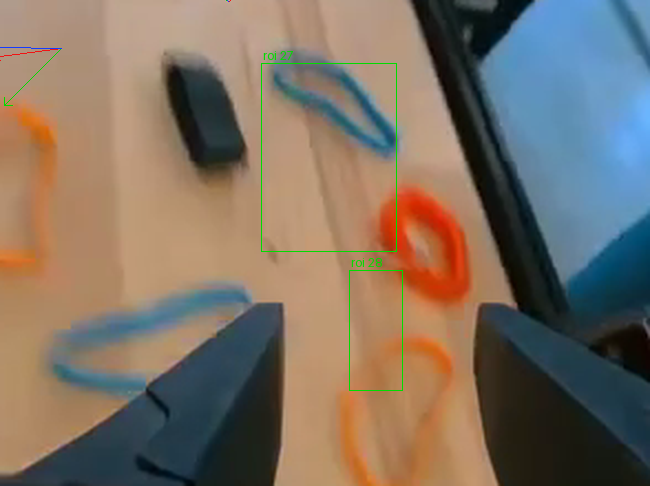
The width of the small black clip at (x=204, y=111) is 2.6 cm.
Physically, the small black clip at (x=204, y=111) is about 5.6 cm in length.
